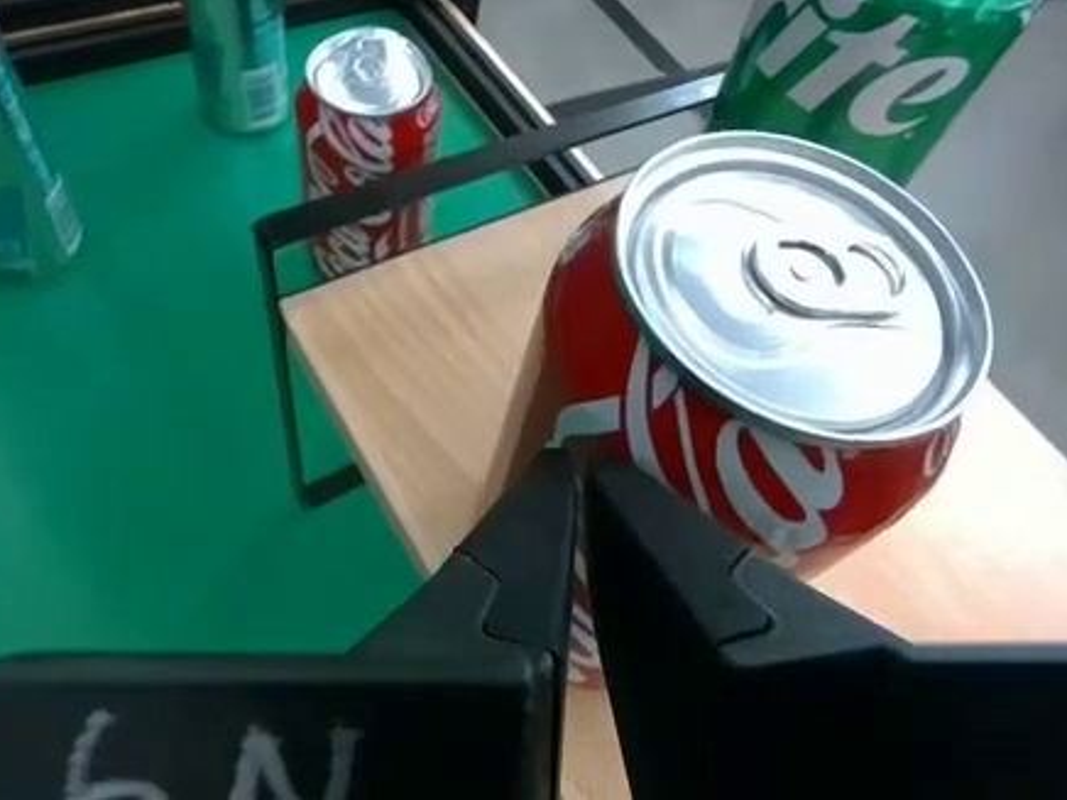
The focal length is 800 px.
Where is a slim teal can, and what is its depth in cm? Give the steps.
Position in the image: (223, 37)
Edges: (190, 29), (282, 17)
Span in pixels = √((282 - 190)² + (29 - 17)²) = 93 px
True span ≈ 4.8 cm
Depth = focal length × true span / span in pixels = 800 × 4.8 / 93 = 41.3 cm
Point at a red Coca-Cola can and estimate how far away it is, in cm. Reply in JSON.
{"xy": [365, 91], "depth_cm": 33.1}
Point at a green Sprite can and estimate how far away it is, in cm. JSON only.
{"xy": [899, 1], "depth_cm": 18.4}
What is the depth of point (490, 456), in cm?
22.2
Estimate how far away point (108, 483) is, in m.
0.347
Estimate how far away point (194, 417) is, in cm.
37.1
